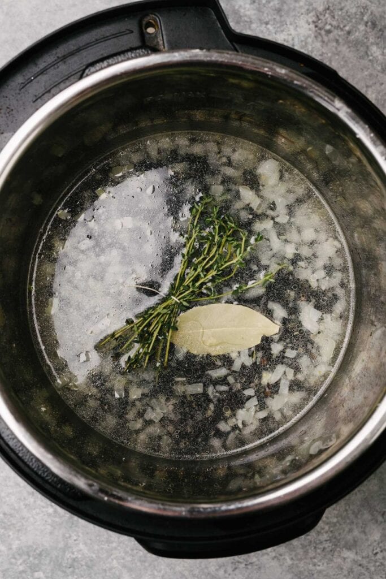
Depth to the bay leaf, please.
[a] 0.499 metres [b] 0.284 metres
[a] 0.499 metres
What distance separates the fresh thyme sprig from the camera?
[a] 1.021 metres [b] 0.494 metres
[b] 0.494 metres
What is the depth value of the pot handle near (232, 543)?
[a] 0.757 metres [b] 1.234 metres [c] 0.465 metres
[c] 0.465 metres
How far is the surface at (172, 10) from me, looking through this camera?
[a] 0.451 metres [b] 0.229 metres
[a] 0.451 metres
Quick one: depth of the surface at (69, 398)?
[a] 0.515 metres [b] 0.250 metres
[a] 0.515 metres
